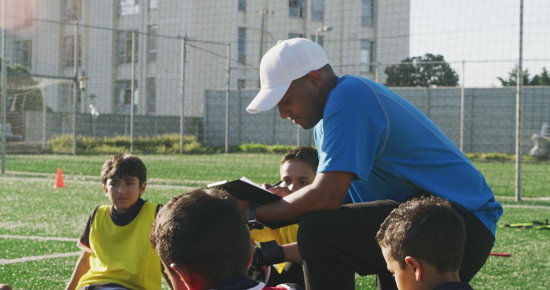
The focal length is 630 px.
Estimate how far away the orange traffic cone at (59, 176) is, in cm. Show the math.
Edges: (59, 168), (59, 188)
Physical size ≈ 34.4 cm
Size in the image = 188 - 168 = 20 px
Distance = focal length · physical size / size in the image = 630 · 34.4 / 20 = 1083.6 cm
